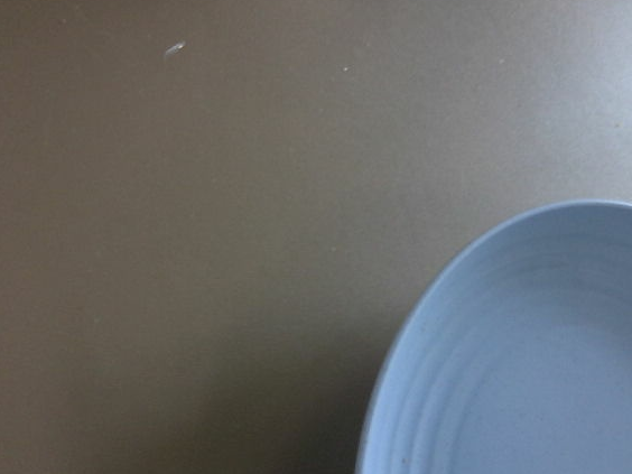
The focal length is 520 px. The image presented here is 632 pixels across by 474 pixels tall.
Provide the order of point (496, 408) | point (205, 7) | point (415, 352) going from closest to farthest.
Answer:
1. point (415, 352)
2. point (496, 408)
3. point (205, 7)

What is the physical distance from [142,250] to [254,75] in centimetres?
8.7

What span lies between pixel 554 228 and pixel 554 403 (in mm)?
68

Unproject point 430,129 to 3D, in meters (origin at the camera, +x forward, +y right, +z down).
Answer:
(0.244, 0.054, -0.050)

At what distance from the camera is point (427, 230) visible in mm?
230

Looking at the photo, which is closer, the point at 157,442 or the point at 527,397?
the point at 157,442

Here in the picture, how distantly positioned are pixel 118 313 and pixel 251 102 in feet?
0.32

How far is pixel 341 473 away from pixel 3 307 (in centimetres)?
12.9

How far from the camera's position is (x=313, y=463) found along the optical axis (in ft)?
0.62

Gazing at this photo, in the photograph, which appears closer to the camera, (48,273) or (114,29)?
(48,273)

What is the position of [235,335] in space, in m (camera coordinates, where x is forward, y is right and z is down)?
(0.189, -0.029, 0.036)

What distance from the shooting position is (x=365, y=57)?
0.24 metres

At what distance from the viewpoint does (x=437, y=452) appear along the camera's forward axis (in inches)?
7.06

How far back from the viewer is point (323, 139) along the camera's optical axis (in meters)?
0.22

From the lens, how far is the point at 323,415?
0.635ft

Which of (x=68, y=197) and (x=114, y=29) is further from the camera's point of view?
(x=114, y=29)

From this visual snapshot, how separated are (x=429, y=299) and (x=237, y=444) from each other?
0.08m

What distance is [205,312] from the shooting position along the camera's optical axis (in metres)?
0.19

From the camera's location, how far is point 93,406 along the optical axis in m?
0.17

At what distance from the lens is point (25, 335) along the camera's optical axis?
6.53 inches

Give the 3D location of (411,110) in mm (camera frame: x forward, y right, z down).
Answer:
(243, 45, -59)

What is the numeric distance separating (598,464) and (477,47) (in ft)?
0.65

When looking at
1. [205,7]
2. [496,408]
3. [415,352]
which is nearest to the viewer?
[415,352]
